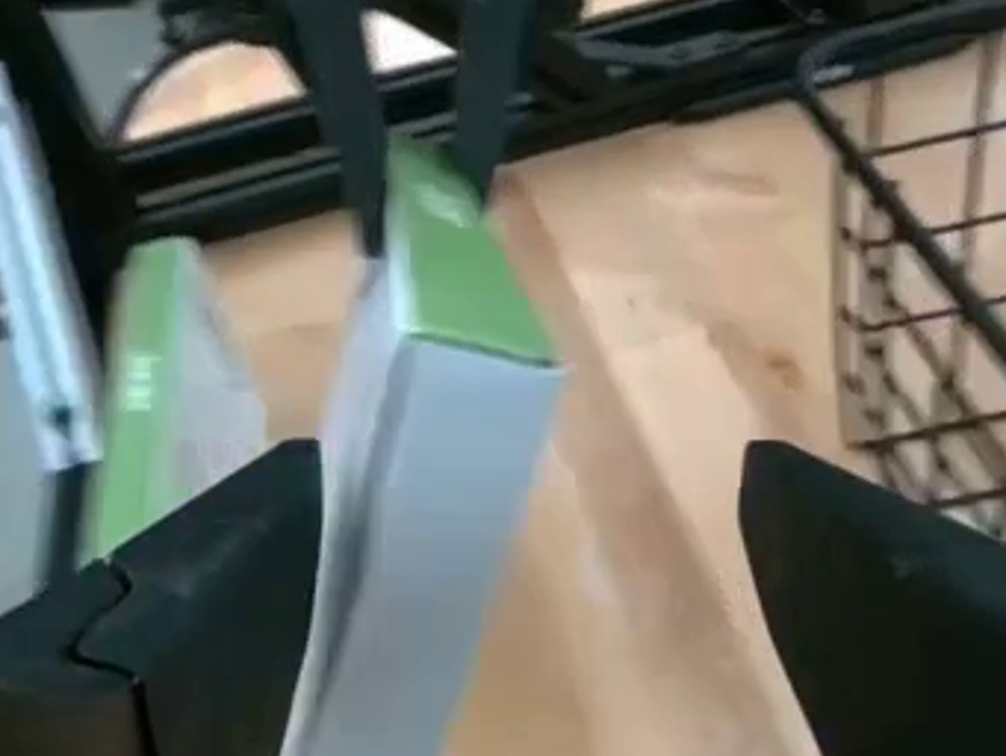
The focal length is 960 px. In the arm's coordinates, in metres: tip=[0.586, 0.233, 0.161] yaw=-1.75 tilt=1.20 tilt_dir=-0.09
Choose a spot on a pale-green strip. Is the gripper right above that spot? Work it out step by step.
Pale-green strip: at (432, 417)
Going straight down, the gripper lands at: (524, 476)
Gap right in the image ≈ -0.007 m
Gap up in the image ≈ 0.002 m
Image right, in the arm's axes = (cos(yaw), sin(yaw)) = (cos(-1.75), sin(-1.75)) = (-0.178, -0.984)
Image up, in the arm's axes = (-sin(yaw), cos(yaw)) = (0.984, -0.178)
Move = gap right × image right + gap up × image up = -0.007 × (-0.178, -0.984) + 0.002 × (0.984, -0.178) = (0.003, 0.007) m
Goal = tip + move = (0.586, 0.233) + (0.003, 0.007) = (0.589, 0.240) m
Distance to move = √(0.003² + 0.007²) = 0.008 m
Lined up (within 0.02 m)? 0.008 < 0.02, so yes
